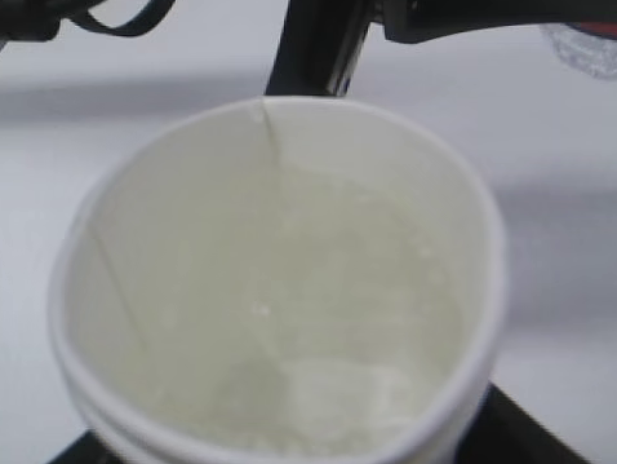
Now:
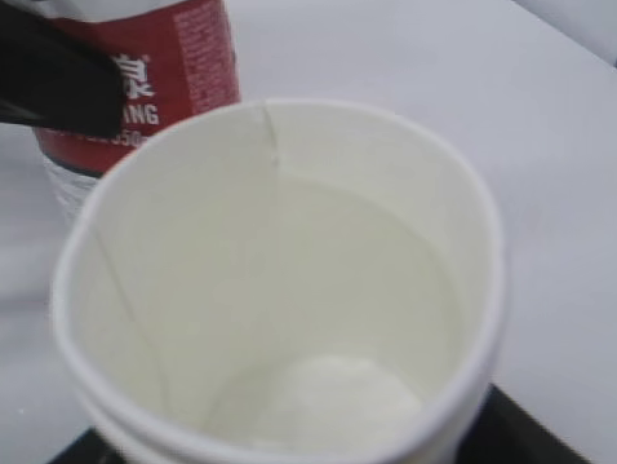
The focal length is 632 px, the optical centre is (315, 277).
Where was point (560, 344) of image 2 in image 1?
out of view
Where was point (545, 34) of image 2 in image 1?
out of view
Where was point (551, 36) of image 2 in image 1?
out of view
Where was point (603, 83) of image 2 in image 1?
out of view
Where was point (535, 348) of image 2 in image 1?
out of view
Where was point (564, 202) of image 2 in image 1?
out of view
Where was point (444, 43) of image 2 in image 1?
out of view
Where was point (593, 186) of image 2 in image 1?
out of view
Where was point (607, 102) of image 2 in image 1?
out of view
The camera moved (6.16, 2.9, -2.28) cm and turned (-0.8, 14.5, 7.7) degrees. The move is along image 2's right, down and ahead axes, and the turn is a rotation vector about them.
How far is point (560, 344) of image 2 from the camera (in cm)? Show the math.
Match in image 1: out of view, so can't triangulate
Estimated depth ≈ 25.0 cm
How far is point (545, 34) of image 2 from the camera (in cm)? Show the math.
Match in image 1: out of view, so can't triangulate
Estimated depth ≈ 48.0 cm
